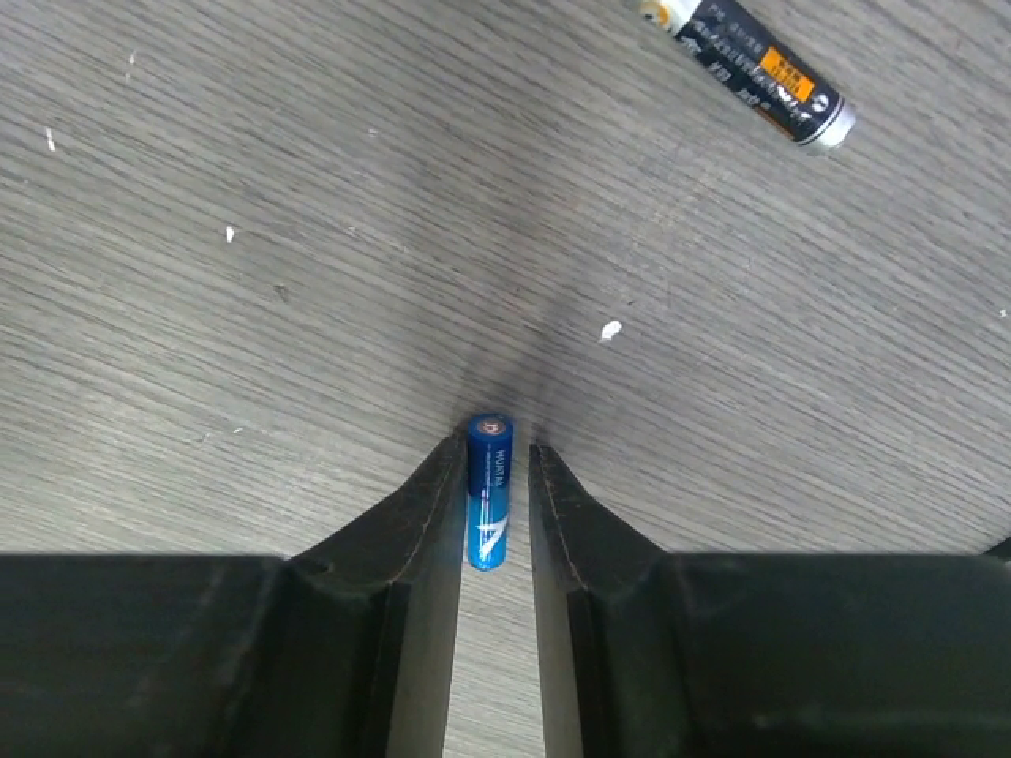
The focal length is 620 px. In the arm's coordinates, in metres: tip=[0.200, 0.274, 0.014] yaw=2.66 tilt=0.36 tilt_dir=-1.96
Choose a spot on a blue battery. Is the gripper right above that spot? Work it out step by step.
Blue battery: pixel (490, 433)
Going straight down, the gripper lands at: (496, 453)
Offset right in the picture ≈ -0.001 m
Offset up in the picture ≈ 0.010 m
Picture right, in the arm's axes = (cos(yaw), sin(yaw)) = (cos(2.66), sin(2.66)) = (-0.886, 0.463)
Picture up, in the arm's axes = (-sin(yaw), cos(yaw)) = (-0.463, -0.886)
Move = offset right × picture right + offset up × picture up = -0.001 × (-0.886, 0.463) + 0.010 × (-0.463, -0.886) = (-0.004, -0.009) m
Goal = tip + move = (0.200, 0.274) + (-0.004, -0.009) = (0.196, 0.265) m
Distance to move = √((-0.004)² + (-0.009)²) = 0.010 m
Lined up (within 0.02 m)? 0.010 < 0.02, so yes
